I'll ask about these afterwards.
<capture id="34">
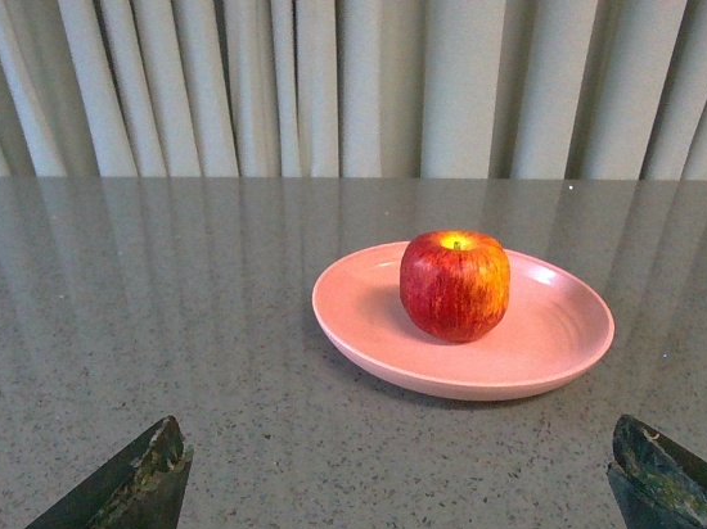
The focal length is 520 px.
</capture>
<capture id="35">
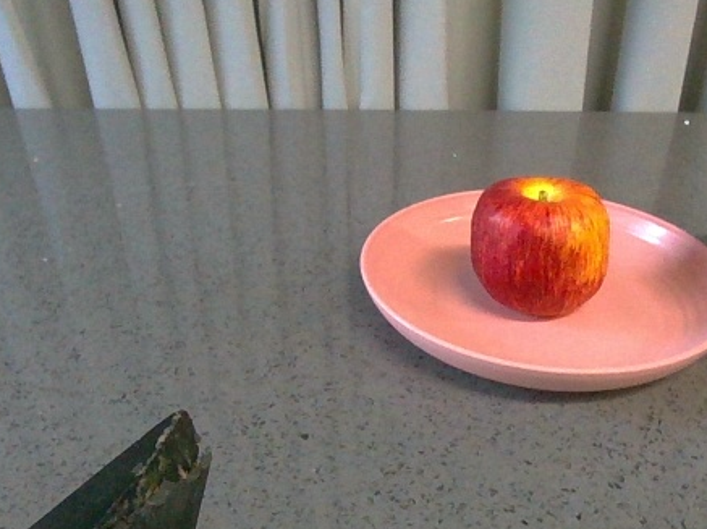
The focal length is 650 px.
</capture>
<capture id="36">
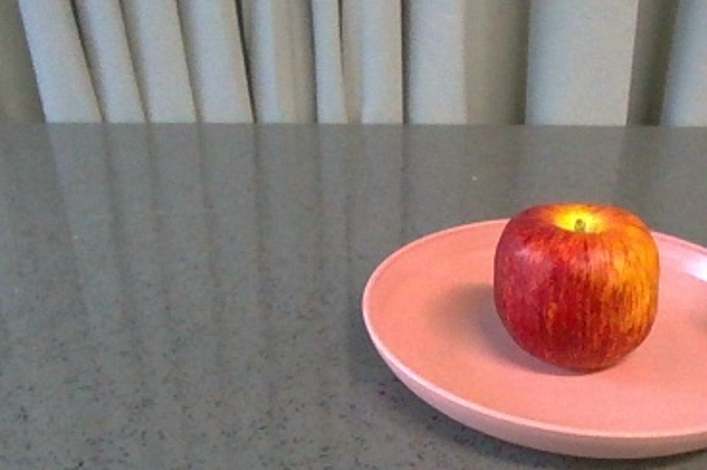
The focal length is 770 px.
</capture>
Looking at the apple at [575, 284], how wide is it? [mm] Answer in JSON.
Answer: {"answer_mm": 65}
